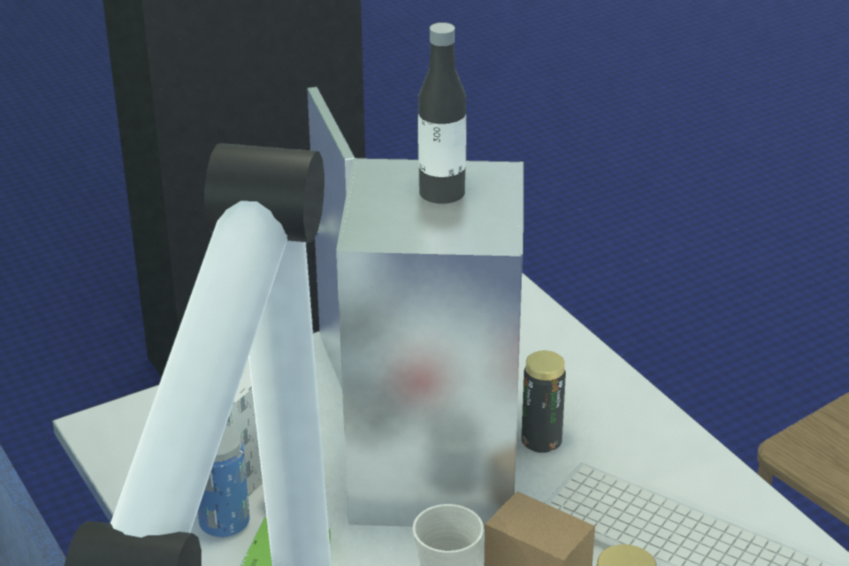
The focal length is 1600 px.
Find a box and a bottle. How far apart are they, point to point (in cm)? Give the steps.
Box: pixel (537, 536), depth ≈ 207.7 cm
Bottle: pixel (442, 123), depth ≈ 198.8 cm
Offset across the image ≈ 54.1 cm
Depth offset = 207.7 - 198.8 = 8.9 cm
Distance = √(offset across the image² + depth offset²) = √(54.1² + 8.9²) = 54.8 cm
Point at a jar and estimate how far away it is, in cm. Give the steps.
Pixel: (543, 401)
Opposite edges: (540, 452), (546, 350)
Apparent size = √((546 - 540)² + (452 - 350)²) = 102 px
Physical size ≈ 15.4 cm
Depth = focal length · physical size / apparent size = 1600 · 15.4 / 102 = 241.6 cm
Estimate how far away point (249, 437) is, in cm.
221.2
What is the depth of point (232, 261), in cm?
143.7
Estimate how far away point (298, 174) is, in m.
1.458
